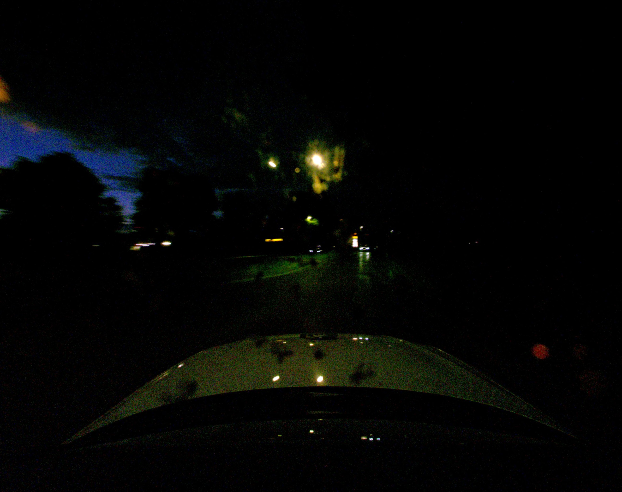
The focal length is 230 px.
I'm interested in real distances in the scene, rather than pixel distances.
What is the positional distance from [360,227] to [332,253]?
53444mm

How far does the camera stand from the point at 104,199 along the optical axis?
26029 mm

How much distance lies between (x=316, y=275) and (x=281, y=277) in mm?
1789

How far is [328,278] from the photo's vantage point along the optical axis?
10.3m

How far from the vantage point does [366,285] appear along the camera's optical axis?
8.56 m

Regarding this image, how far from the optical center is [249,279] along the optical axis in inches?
380

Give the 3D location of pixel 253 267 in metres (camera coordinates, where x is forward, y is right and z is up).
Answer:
(11.09, -2.93, -1.06)

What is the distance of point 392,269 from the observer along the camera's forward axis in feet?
34.0

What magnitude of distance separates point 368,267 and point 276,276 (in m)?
7.32

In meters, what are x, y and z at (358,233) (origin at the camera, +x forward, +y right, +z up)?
(76.62, 14.26, 3.51)

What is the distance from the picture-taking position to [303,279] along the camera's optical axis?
988 cm

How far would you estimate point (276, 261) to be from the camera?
1334 cm

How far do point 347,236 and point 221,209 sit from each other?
39649mm

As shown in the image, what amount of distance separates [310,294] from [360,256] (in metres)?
20.4

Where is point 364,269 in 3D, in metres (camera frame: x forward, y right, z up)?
(14.08, 2.98, -1.48)

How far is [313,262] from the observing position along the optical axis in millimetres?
18051

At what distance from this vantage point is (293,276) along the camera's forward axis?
10759 millimetres
